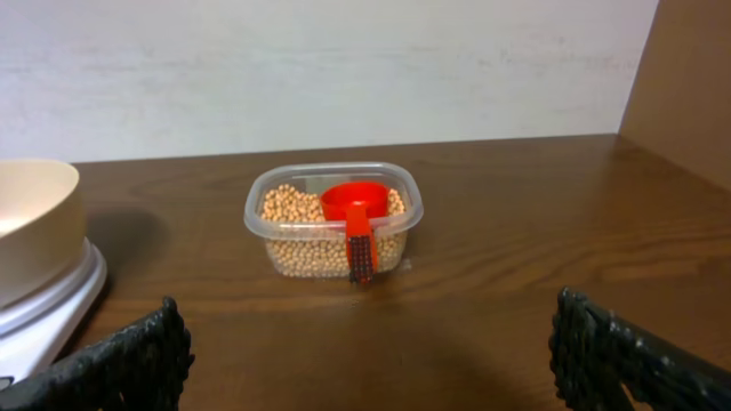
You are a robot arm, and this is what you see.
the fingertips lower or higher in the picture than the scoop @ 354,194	Lower.
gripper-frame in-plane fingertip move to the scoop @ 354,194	0.4 in left / 2.8 in down.
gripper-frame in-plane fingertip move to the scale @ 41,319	9.7 in left / 4.9 in down.
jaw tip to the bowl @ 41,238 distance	11.3 in.
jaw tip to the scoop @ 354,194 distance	10.7 in.
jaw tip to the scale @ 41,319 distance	12.3 in.
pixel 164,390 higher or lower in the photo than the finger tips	Lower.
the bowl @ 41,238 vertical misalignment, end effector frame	2.4 in down.
